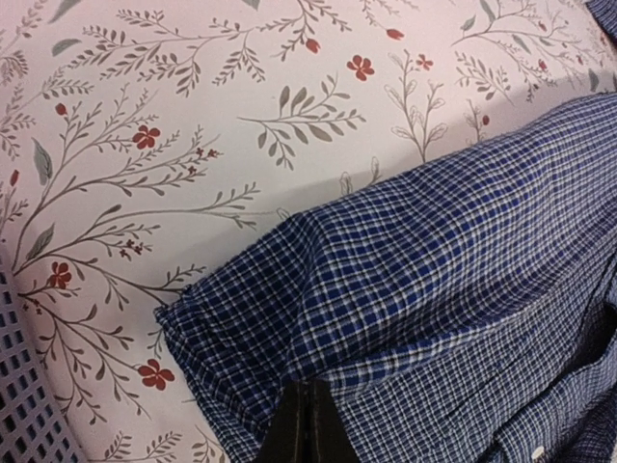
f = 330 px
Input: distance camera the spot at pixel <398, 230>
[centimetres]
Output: 14.4 centimetres
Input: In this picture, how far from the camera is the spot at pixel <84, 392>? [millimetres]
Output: 142 millimetres
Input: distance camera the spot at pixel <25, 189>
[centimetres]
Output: 14.3 centimetres
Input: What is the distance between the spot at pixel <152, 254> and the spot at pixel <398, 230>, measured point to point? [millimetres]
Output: 120 millimetres
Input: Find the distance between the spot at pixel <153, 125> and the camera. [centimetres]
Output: 15.7 centimetres
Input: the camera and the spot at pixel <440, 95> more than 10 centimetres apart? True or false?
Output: true
